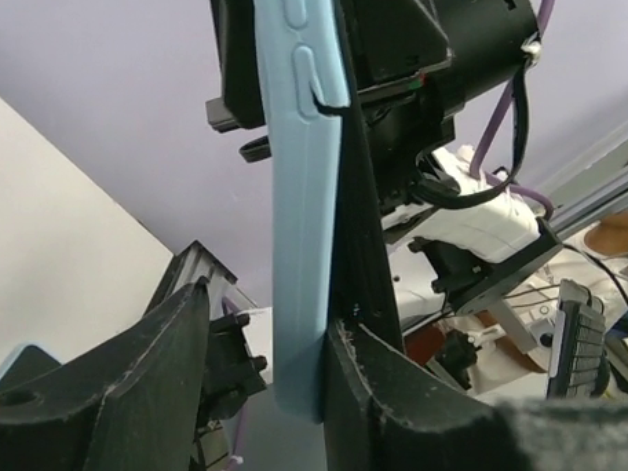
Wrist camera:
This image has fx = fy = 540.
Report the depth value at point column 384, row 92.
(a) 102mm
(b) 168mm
(b) 168mm
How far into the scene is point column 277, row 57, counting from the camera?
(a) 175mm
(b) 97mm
(b) 97mm
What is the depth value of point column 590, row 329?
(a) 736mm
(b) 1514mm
(a) 736mm
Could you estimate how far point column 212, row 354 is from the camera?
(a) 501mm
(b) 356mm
(a) 501mm
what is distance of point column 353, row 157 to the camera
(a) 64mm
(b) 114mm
(b) 114mm
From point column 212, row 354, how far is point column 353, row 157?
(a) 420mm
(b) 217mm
(a) 420mm
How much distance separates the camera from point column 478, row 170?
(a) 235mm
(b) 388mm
(b) 388mm
